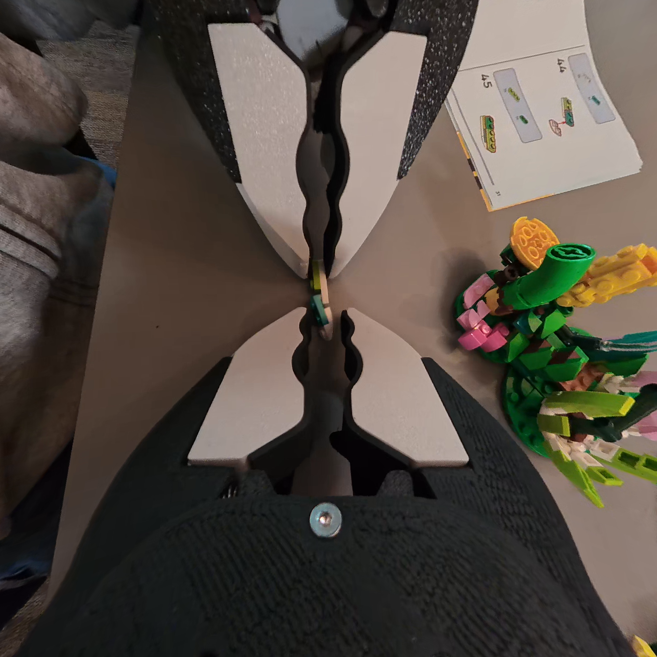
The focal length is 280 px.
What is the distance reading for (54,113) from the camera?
0.506 ft

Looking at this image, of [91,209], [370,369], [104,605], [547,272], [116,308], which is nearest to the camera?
[104,605]

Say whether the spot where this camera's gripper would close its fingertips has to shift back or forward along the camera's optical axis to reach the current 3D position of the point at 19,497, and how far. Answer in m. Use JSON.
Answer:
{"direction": "forward", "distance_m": 0.019}

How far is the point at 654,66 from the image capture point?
21.1 cm

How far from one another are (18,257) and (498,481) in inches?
7.09

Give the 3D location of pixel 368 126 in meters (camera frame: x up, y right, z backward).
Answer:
(0.071, 0.014, -0.097)

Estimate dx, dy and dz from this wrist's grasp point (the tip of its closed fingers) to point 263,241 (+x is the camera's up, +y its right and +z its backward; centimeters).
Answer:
(3.9, -3.5, -0.7)

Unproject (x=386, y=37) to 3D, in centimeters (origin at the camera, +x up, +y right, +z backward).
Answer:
(8.7, 1.7, -8.2)

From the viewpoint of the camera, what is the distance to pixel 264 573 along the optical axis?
0.143 ft

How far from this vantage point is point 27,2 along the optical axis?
16.5cm

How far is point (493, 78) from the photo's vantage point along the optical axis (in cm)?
18.8

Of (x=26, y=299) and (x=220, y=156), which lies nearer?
(x=220, y=156)

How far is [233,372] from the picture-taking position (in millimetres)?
89

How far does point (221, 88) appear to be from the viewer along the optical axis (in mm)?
84

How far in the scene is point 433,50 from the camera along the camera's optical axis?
86 mm

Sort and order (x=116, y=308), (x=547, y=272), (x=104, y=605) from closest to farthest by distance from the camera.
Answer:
1. (x=104, y=605)
2. (x=547, y=272)
3. (x=116, y=308)

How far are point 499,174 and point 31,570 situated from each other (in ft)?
1.590

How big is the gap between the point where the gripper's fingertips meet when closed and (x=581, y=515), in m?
0.178

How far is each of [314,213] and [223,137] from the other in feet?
0.235

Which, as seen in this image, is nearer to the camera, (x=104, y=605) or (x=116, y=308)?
(x=104, y=605)

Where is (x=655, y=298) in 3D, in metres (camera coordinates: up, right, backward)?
(0.020, 0.213, -0.179)

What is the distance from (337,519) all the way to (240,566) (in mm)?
17

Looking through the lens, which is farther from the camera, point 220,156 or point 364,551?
point 220,156

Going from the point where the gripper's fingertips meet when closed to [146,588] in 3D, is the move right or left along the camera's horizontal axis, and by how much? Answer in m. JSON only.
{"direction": "left", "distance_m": 0.027}

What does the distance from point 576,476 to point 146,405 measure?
18.6 cm

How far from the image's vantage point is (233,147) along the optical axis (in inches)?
3.71

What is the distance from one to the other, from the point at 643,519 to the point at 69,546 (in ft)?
0.957
